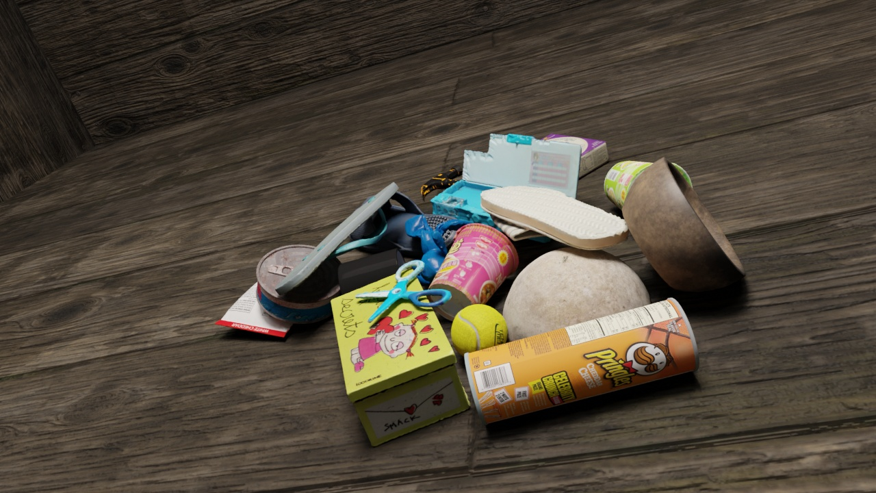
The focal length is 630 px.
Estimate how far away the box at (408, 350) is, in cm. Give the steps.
Edge pixels: (365, 285), (422, 427)
Real size parallel to the image plane ≈ 18.2 cm
Apparent size = √((422 - 365)² + (427 - 285)²) = 153 px
Distance = focal length × real size / apparent size = 630 × 18.2 / 153 = 74.9 cm
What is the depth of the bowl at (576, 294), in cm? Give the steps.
Edge pixels: (503, 313), (639, 277)
Real size parallel to the image plane ≈ 16.7 cm
Apparent size = √((639 - 503)² + (313 - 277)²) = 141 px
Distance = focal length × real size / apparent size = 630 × 16.7 / 141 = 74.6 cm
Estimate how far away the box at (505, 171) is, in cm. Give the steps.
Edge pixels: (435, 196), (575, 195)
Real size parallel to the image plane ≈ 22.7 cm
Apparent size = √((575 - 435)² + (196 - 195)²) = 140 px
Distance = focal length × real size / apparent size = 630 × 22.7 / 140 = 102.2 cm
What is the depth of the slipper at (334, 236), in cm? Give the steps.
Edge pixels: (278, 294), (394, 182)
Real size parallel to the image plane ≈ 24.3 cm
Apparent size = √((394 - 278)² + (294 - 182)²) = 161 px
Distance = focal length × real size / apparent size = 630 × 24.3 / 161 = 95.1 cm
